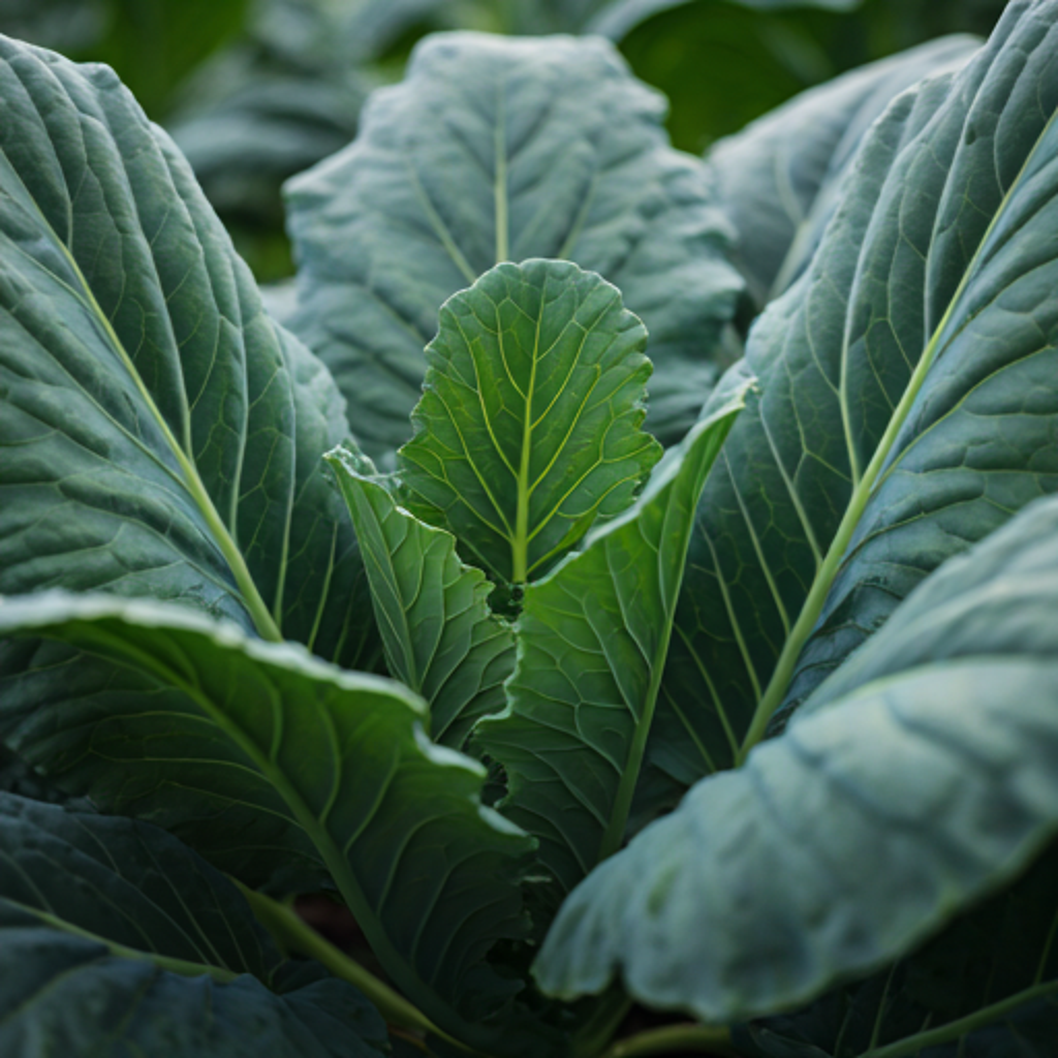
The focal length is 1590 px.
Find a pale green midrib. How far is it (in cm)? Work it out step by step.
Pixel: (180, 457)
Opposite edges: (27, 189), (279, 639)
Size in the image = √((279 − 27)² + (639 − 189)²) = 516 px
Physical size ≈ 15.2 cm
Distance from the camera = focal length × physical size / size in the image = 1590 × 15.2 / 516 = 46.8 cm
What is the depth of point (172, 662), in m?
0.371
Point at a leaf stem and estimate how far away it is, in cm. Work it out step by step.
Pixel: (337, 963)
Opposite edges: (232, 879), (465, 1048)
Size in the image = √((465 − 232)² + (1048 − 879)²) = 288 px
Physical size ≈ 9.0 cm
Distance from the camera = focal length × physical size / size in the image = 1590 × 9.0 / 288 = 49.7 cm
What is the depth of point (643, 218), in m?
0.549
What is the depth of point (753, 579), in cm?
47.9
